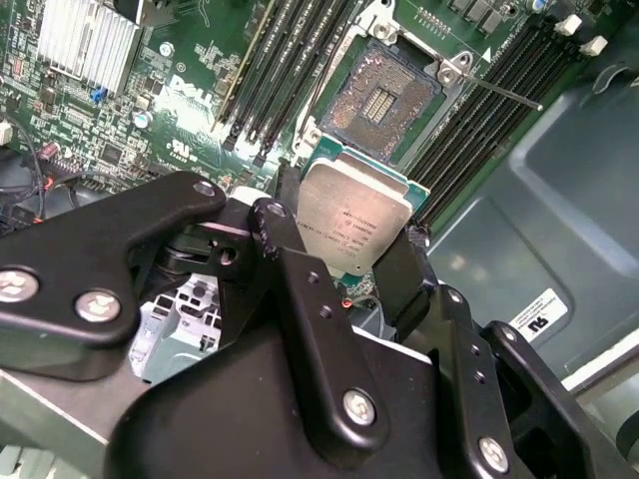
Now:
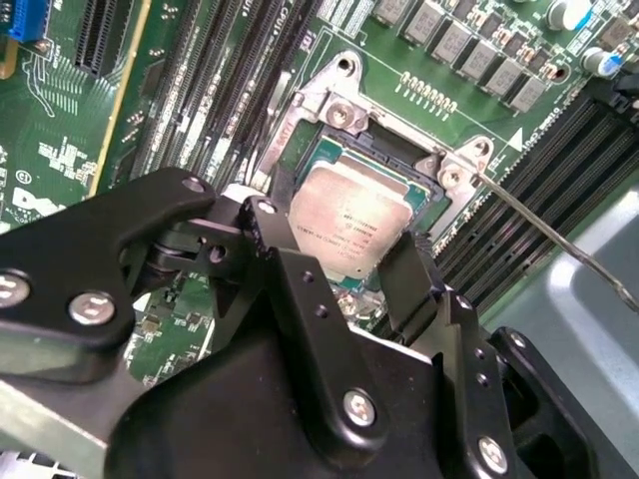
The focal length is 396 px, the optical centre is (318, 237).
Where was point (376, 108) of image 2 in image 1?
[402, 28]
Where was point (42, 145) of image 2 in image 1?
[197, 45]
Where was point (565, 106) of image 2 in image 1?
[516, 32]
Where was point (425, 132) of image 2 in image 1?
[431, 45]
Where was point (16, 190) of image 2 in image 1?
[174, 76]
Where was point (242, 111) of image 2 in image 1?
[322, 27]
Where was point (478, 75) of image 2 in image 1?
[463, 8]
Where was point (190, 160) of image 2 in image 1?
[287, 58]
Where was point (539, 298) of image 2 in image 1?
[504, 171]
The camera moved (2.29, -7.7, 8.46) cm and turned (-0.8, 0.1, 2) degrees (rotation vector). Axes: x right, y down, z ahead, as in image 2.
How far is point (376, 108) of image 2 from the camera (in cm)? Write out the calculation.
In image 1: (402, 28)
Lens distortion: small
Without the rotation = (402, 28) rotated by (0.8, -0.1, -2) degrees = (394, 18)
Disparity in y = 18 − 108 = -90 px
Pixels from centre = 18 − 237 = -219 px
Depth = (focal length × move down − pixels from centre × move ahead) / disparity = (396 × (-7.7) − (-219) × 8.46) / (-90) = (-3049.2 − (-1852.74)) / (-90) = -1196.46 / (-90) = 13.3 cm
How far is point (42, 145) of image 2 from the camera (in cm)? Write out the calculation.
In image 1: (197, 45)
Lens distortion: small
Without the rotation = (197, 45) rotated by (0.8, -0.1, -2) degrees = (189, 42)
Disparity in x = 189 − 42 = 147 px
Pixels from centre = 189 − 318 = -129 px
Depth = (focal length × move right − pixels from centre × move ahead) / disparity = (396 × 2.29 − (-129) × 8.46) / 147 = (906.84 − (-1091.34)) / 147 = 1998.18 / 147 = 13.6 cm
